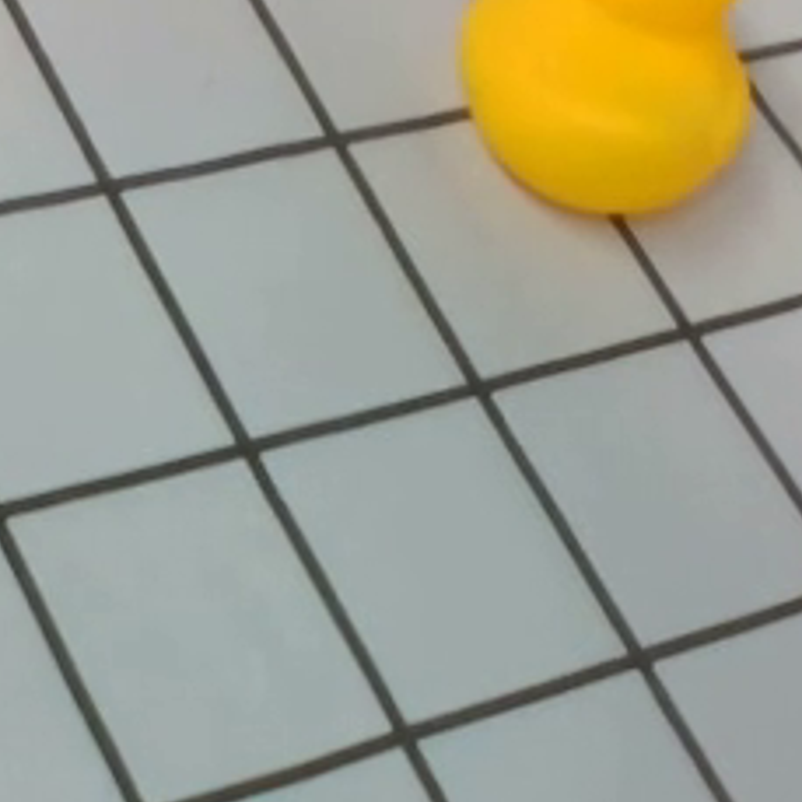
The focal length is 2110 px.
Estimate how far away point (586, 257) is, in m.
0.324
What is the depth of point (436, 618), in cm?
28.3
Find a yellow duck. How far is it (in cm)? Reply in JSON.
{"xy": [607, 89], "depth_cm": 31.5}
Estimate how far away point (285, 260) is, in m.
0.307
